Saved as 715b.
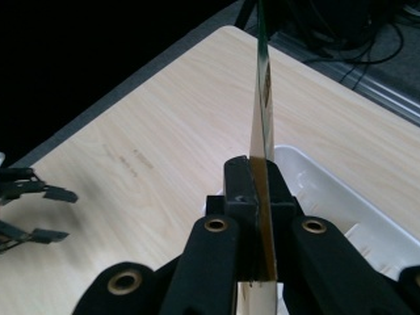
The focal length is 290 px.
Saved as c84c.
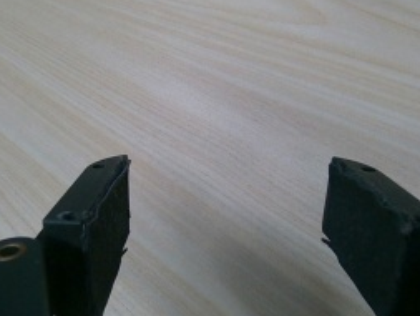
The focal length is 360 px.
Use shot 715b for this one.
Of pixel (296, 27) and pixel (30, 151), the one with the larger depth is pixel (296, 27).
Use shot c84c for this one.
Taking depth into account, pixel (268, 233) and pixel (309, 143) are 40 millimeters apart.
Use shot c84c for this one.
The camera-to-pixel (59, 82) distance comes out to 186 millimeters.
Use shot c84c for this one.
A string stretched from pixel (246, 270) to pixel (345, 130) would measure 67 millimeters.
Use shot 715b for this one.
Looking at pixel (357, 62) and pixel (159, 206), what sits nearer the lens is pixel (159, 206).
